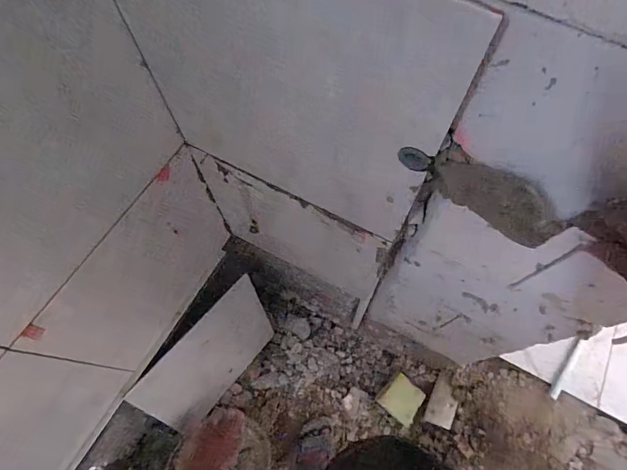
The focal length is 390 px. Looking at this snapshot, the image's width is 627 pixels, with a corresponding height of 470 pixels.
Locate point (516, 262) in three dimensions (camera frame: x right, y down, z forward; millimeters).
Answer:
(282, 39, 520)

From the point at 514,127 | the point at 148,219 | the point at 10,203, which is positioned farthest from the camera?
the point at 148,219

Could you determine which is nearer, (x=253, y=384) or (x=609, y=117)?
(x=609, y=117)

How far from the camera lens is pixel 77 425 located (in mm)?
814

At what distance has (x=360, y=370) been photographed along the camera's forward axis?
1.390m

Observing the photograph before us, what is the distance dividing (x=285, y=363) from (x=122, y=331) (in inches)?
26.25

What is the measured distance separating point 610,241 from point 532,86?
15.2 centimetres

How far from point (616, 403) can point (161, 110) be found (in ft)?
5.028

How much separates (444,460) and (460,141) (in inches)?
47.65

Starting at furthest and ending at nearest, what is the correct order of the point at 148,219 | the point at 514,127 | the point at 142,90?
the point at 148,219, the point at 142,90, the point at 514,127

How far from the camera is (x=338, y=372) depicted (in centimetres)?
136.1

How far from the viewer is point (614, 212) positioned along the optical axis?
31.5 cm

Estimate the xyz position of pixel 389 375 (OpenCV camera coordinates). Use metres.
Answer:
(0.277, 0.511, 1.387)

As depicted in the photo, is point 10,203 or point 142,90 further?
point 142,90

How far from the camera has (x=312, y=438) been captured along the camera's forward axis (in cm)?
118.7

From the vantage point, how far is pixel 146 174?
26.09 inches

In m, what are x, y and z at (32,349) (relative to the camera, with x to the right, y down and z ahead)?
(-0.416, 0.171, 0.607)

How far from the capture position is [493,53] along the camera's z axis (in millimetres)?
293

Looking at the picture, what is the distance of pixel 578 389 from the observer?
1140 mm

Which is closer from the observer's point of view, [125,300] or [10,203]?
[10,203]

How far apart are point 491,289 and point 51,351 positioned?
2.375 feet

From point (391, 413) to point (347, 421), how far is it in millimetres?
169

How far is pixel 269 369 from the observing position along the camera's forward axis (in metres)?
1.351
